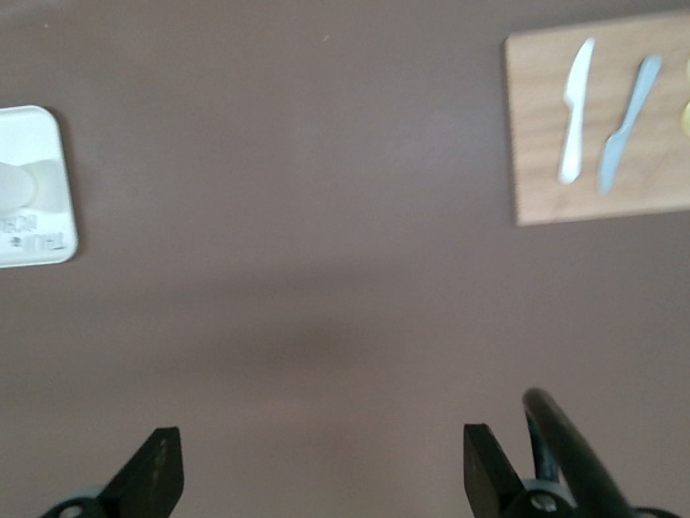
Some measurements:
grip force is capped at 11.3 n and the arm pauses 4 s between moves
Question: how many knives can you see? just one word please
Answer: two

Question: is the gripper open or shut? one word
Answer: open

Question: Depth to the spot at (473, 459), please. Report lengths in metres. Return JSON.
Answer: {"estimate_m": 0.136}

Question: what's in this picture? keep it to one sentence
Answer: a brown surface seen from above, with a wooden board holding a white knife and a light blue knife at the top right, part of a white item with lettering on the left, and black gripper fingers along the bottom.

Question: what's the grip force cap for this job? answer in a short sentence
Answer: the grip force is capped at 11.3 n.

